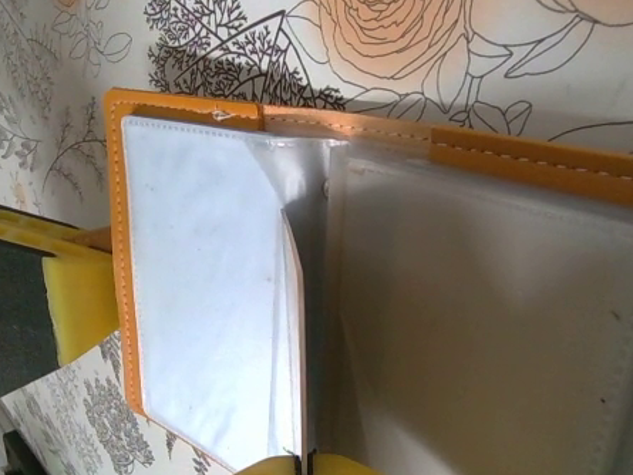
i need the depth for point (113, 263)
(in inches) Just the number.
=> 6.9
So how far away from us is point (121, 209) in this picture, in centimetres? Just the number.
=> 15.5
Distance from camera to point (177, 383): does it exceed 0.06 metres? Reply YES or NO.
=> YES
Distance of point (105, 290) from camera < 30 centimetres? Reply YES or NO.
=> YES
